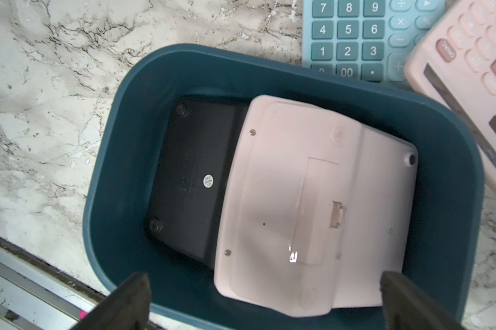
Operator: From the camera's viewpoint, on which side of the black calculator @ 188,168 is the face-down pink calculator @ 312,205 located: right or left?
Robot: Right
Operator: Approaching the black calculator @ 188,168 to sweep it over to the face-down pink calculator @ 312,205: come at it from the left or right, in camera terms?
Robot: Left
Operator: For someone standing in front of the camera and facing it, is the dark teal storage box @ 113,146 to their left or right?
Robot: Right
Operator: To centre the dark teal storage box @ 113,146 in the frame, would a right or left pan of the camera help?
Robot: Left
